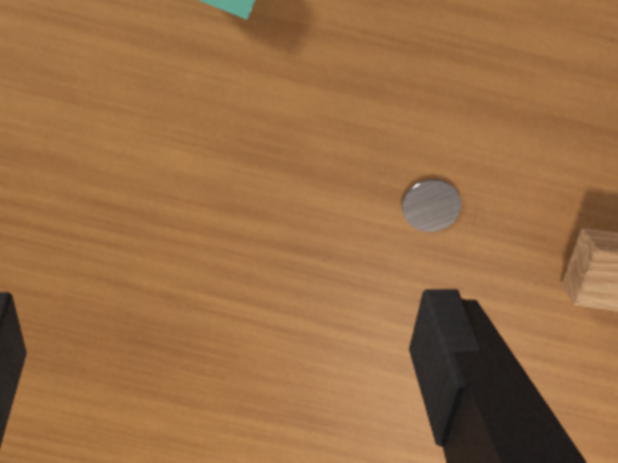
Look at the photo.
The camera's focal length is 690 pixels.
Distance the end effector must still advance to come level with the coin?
16.0 cm.
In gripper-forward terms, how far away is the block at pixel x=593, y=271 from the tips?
13.4 cm.
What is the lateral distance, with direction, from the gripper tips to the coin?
9.2 cm right.
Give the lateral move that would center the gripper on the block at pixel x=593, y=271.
15.8 cm right.
